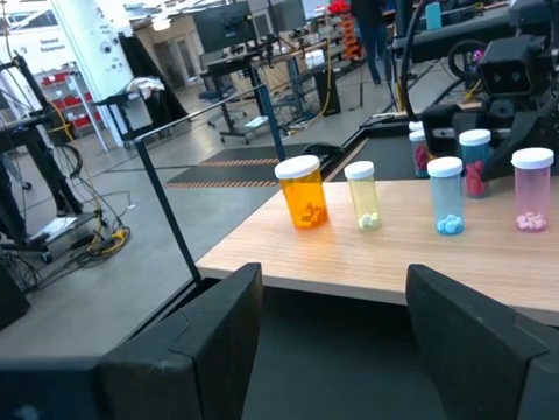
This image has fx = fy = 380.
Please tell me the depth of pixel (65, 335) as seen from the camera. 165 centimeters
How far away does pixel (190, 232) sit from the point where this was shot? 219 centimeters
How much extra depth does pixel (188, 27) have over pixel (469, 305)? 387 centimeters
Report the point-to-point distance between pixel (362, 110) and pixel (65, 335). 271 centimeters
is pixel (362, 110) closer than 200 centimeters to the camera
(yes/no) no
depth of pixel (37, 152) 244 centimeters
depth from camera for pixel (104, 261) 216 centimeters
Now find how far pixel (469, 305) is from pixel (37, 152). 285 centimeters
